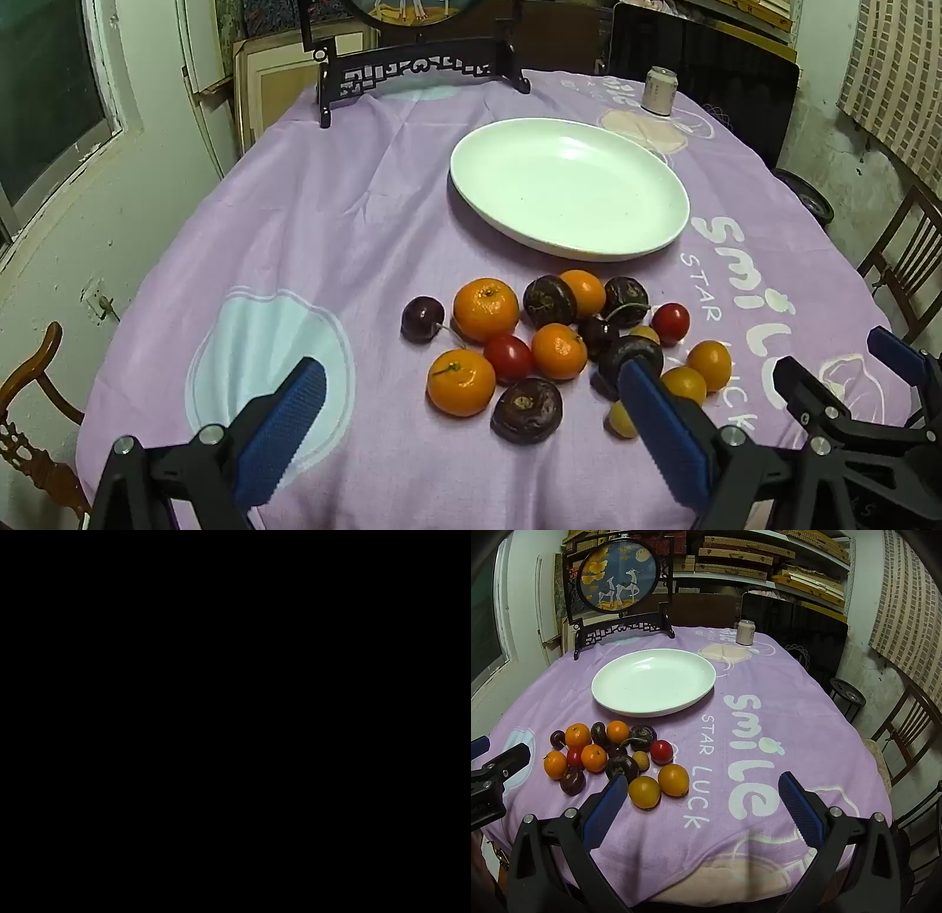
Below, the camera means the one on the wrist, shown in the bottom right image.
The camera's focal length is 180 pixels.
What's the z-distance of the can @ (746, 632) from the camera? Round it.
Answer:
23 inches
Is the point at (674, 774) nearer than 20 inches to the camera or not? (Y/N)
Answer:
Y
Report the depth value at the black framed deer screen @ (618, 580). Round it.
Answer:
17 inches
